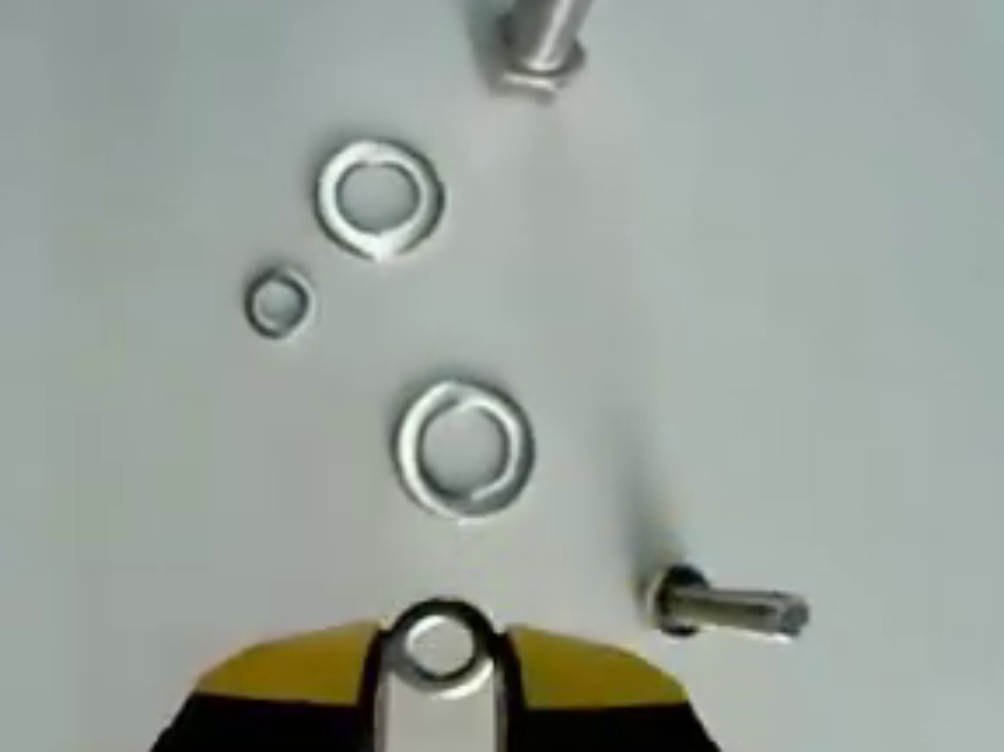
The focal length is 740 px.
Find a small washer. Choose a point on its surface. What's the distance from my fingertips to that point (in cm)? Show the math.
Where the fingertips would meet: at (432, 647), depth: about 12.5 cm
Small washer: at (369, 155), depth: about 20.2 cm
Ahead = object depth - fingertip depth = 20.2 - 12.5 = 7.7 cm
Right of the fingertips: about -1.5 cm
Down from the fingertips: about -10.4 cm
Straight-line distance = sqrt(ahead^2 + right^2 + down^2) = sqrt(7.7^2 + (-1.5)^2 + (-10.4)^2) = 13.0 cm
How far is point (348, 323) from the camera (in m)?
0.19
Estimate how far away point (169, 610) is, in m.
0.16
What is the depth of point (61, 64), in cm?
20.6
